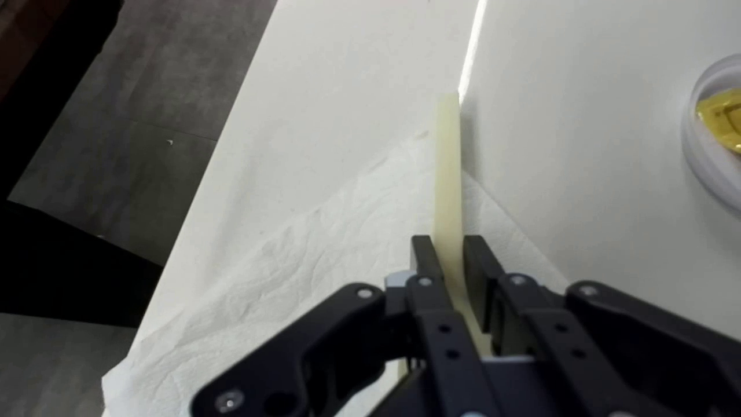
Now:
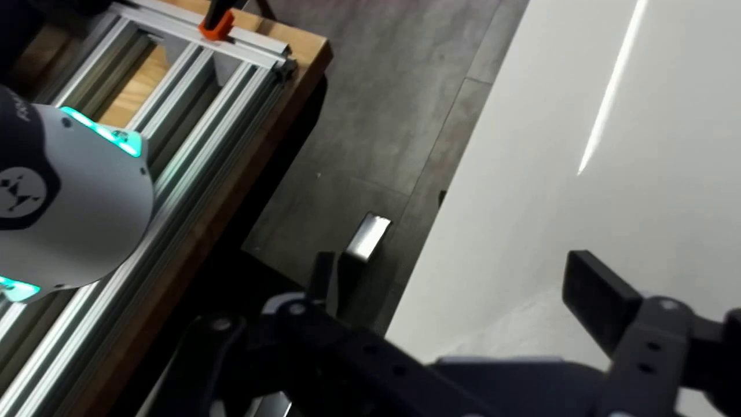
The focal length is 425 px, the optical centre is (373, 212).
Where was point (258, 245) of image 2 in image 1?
[101, 233]
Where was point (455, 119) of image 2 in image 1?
hidden
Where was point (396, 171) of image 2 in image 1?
hidden
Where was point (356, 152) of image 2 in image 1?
[214, 112]
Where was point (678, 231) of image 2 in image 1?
[544, 65]
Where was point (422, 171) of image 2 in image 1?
hidden
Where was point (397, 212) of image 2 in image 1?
hidden
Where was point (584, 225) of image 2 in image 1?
[439, 67]
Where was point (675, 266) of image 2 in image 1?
[546, 104]
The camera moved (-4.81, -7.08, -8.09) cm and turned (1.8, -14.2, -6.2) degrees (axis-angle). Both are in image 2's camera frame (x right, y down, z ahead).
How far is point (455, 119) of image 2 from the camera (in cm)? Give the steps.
Same point in image 1: hidden, so can't triangulate
Estimated depth: about 119.7 cm
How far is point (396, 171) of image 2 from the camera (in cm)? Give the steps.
Same point in image 1: hidden, so can't triangulate
Estimated depth: about 116.9 cm
